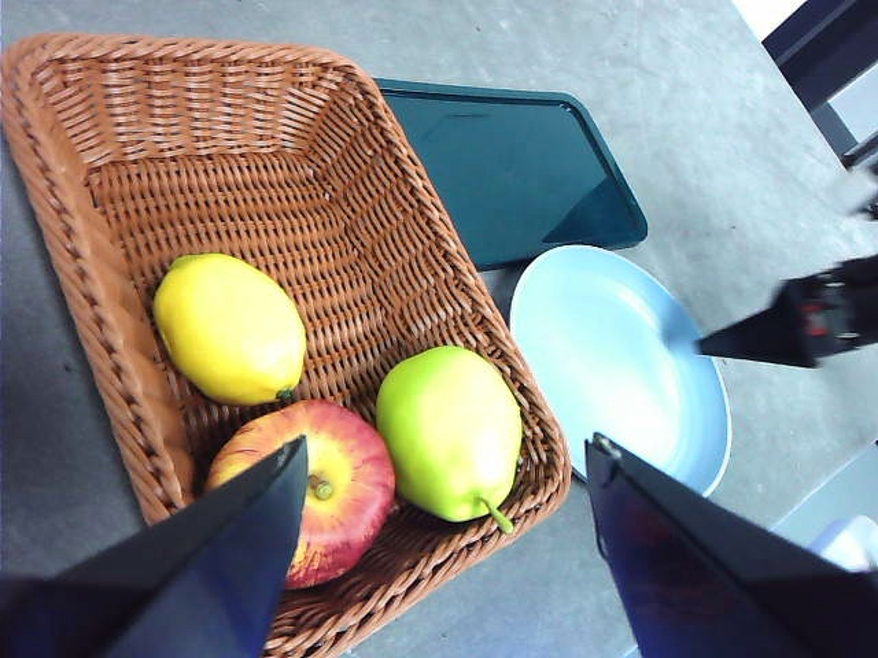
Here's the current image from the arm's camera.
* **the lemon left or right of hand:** left
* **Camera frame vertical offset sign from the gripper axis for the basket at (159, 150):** up
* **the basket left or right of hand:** left
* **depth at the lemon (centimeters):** 27.0
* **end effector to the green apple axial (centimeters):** 13.1
